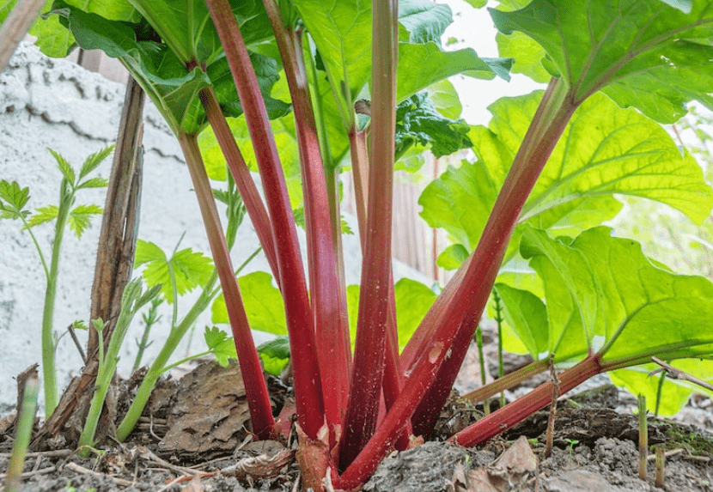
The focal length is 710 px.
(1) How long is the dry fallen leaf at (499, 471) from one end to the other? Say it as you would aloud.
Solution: Two inches
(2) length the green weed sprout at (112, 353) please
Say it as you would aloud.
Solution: Five inches
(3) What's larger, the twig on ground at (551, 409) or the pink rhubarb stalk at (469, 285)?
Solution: The pink rhubarb stalk
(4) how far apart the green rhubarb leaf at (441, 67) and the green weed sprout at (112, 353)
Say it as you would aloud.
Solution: Thirteen inches
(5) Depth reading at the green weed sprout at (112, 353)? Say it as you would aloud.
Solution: Twenty-one inches
